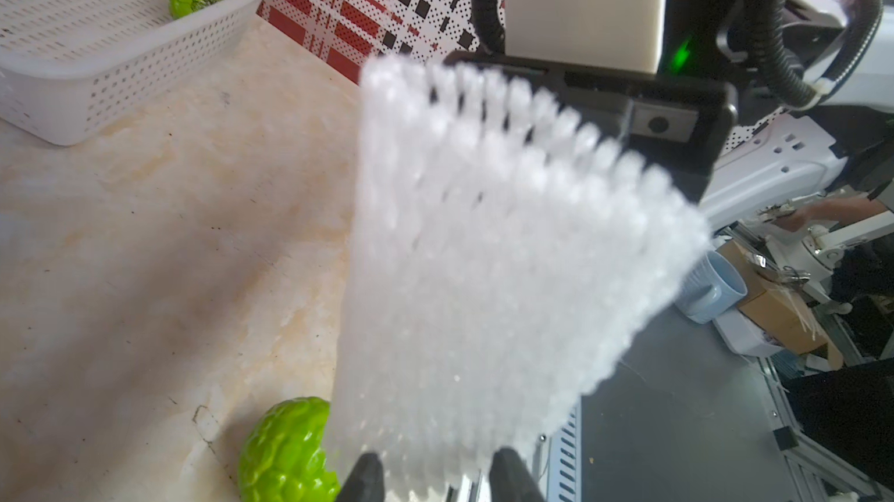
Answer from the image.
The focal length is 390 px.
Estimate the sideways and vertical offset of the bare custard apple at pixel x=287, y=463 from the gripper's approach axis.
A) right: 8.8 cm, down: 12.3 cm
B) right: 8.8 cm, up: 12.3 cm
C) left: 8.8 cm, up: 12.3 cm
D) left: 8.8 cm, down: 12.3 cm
D
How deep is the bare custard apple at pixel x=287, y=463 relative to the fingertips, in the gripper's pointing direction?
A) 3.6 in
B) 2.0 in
A
